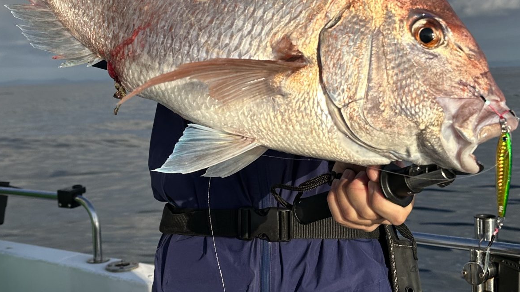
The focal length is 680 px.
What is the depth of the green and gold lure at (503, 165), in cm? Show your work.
Opposite edges: (501, 121), (501, 221)
True size ≈ 20.5 cm
Apparent size = 221 − 121 = 100 px
Distance = focal length × true size / apparent size = 680 × 20.5 / 100 = 139.4 cm
